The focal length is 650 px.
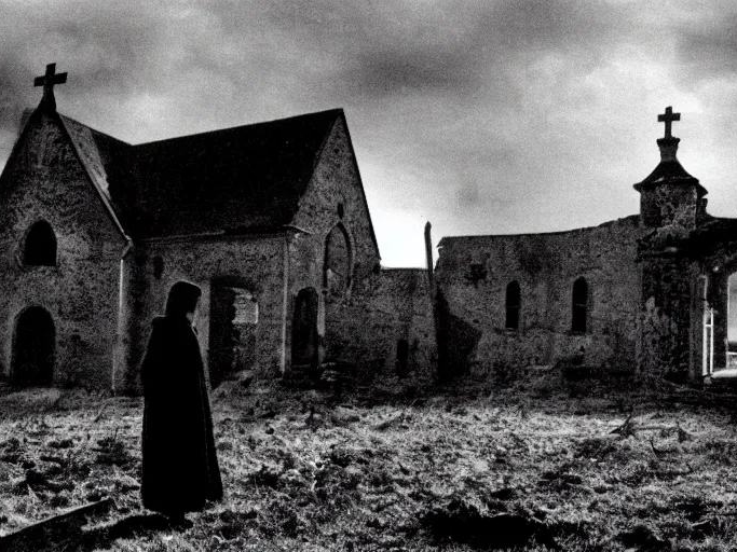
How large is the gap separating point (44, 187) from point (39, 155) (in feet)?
3.50

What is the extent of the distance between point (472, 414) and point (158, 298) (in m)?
10.6

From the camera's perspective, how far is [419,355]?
2089cm

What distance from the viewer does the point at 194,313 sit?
19.9 ft

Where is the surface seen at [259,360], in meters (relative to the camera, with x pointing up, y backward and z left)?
(-2.34, -17.82, 3.00)

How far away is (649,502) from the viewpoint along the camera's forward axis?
7.11 m

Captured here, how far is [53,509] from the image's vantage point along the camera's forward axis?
6.97 m

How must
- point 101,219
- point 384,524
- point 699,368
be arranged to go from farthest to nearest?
point 101,219, point 699,368, point 384,524

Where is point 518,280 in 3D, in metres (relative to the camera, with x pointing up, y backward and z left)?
(-0.15, -20.21, -4.70)

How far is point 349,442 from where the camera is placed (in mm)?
10859

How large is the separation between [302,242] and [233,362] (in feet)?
13.0

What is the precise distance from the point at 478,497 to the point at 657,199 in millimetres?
12360

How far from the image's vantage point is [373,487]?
800 cm

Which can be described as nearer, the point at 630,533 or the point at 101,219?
the point at 630,533

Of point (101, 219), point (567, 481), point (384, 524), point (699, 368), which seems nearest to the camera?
point (384, 524)

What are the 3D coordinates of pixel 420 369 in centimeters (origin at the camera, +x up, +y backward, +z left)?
(-300, -2076, -167)

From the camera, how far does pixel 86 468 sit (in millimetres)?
8581

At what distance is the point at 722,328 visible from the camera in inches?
882

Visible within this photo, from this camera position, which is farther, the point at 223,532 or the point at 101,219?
the point at 101,219

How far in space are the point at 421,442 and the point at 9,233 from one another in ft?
52.6

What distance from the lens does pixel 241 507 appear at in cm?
703

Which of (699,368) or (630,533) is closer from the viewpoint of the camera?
(630,533)

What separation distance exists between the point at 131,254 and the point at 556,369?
13221mm
